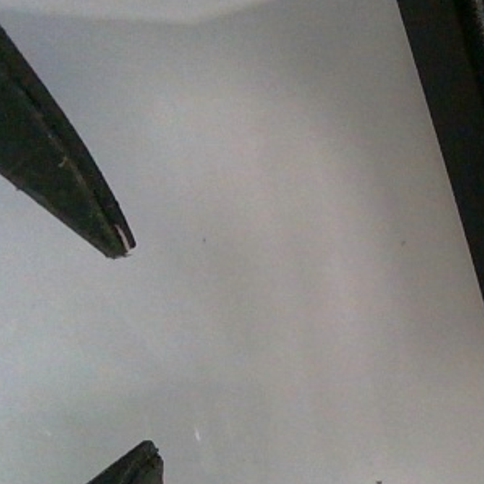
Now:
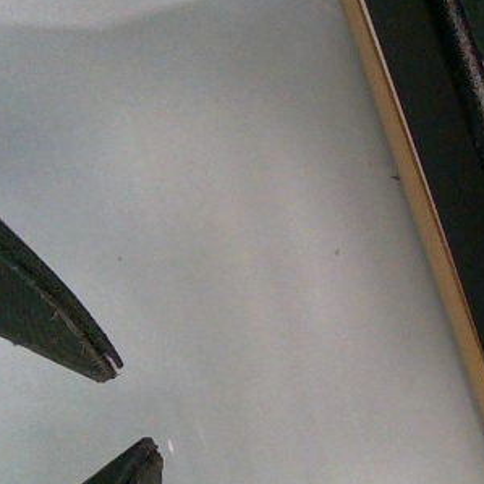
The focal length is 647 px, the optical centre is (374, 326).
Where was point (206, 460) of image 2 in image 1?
[231, 446]
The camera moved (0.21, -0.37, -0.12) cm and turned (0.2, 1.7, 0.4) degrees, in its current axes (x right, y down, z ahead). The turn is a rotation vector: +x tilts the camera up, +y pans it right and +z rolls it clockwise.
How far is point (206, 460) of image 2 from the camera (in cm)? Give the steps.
Match in image 1: (231, 446)
Lens distortion: small
Without the rotation = (231, 446) rotated by (-0.2, -1.7, -0.4) degrees = (211, 450)
Parallax in y = 450 - 460 = -10 px
Pixels from centre = 450 - 326 = 124 px
Depth = (focal length * move down - pixels from centre * move ahead) / parallax = (647 * (-0.37) - 124 * (-0.12)) / (-10) = (-239.39 - (-14.88)) / (-10) = -224.51 / (-10) = 22.5 cm
